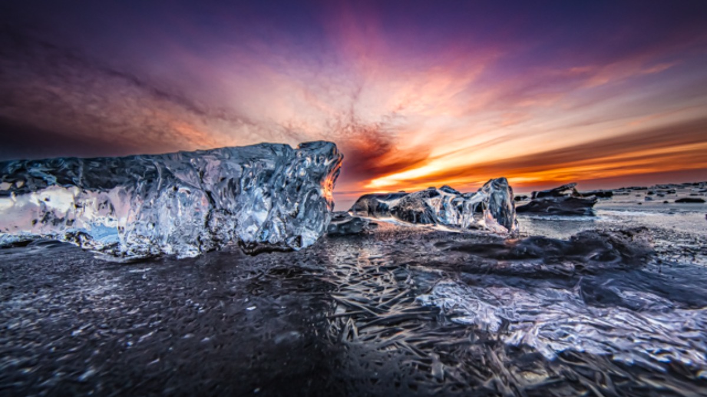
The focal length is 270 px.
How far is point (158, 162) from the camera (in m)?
0.861
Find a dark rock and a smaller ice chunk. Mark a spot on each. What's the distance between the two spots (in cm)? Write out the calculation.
Dark rock: pixel (560, 202), depth ~ 191.8 cm
Smaller ice chunk: pixel (446, 207), depth ~ 138.9 cm
Offset across the image ~ 100.1 cm
Depth offset = 191.8 - 138.9 = 52.9 cm
Straight-line distance = sqrt(offset across the image**2 + depth offset**2) = sqrt(100.1**2 + 52.9**2) = 113.2 cm
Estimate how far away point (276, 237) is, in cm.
88.9
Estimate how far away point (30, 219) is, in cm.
77.5
